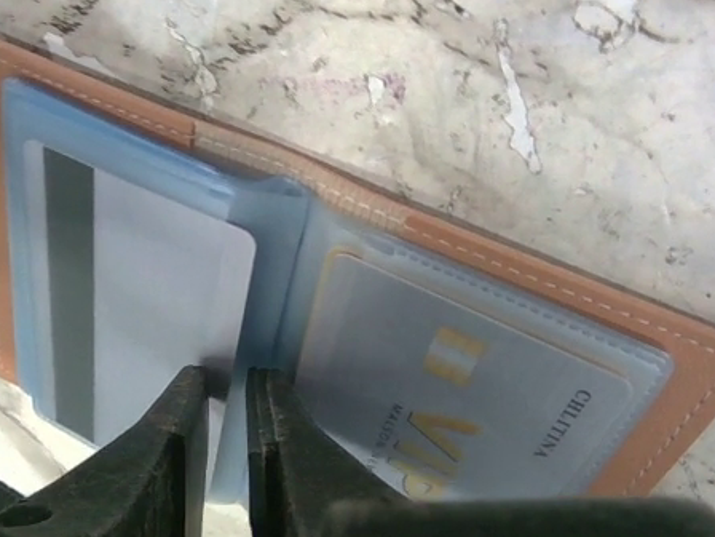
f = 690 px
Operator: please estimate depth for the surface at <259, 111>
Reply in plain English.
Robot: Around 12.7 centimetres.
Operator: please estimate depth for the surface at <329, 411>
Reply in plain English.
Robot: Around 14.1 centimetres.
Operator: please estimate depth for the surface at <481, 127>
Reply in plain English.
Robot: Around 11.4 centimetres.
